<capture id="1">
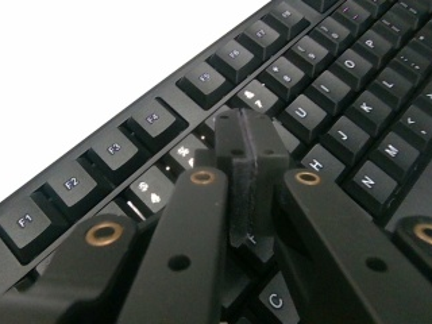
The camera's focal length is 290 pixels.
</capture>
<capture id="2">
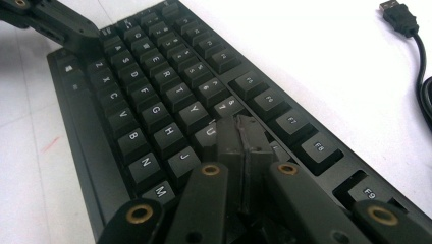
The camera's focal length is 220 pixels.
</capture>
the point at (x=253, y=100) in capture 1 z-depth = 4.8 inches
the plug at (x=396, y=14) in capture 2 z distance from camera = 7.3 inches
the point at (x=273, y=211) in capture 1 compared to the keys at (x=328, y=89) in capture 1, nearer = the point at (x=273, y=211) in capture 1
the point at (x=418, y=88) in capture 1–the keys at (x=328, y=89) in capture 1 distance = 1.8 inches
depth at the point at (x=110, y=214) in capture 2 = 4.1 inches
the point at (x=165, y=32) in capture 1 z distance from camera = 6.4 inches
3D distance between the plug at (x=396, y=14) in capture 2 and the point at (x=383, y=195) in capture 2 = 6.8 inches
